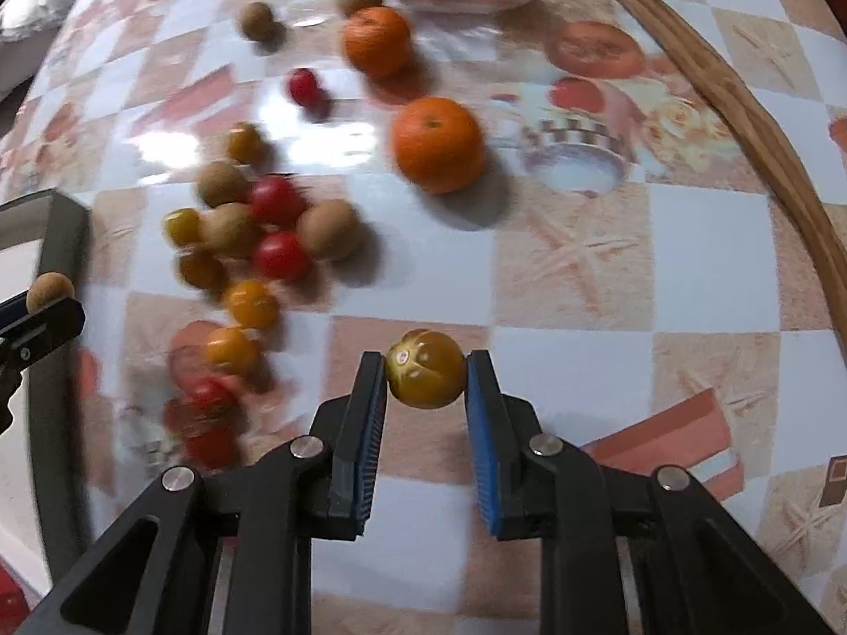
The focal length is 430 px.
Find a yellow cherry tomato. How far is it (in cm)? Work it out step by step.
Location: (425, 368)
Edges: (426, 329), (426, 410)
Span in the image = 410 - 329 = 81 px
Physical span: about 2.3 cm
Depth = focal length * physical span / span in the image = 430 * 2.3 / 81 = 12.2 cm
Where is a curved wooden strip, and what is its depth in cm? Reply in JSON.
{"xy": [747, 118], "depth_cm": 15.0}
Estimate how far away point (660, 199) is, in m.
0.16
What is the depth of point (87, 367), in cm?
19.7
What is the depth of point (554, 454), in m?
0.07
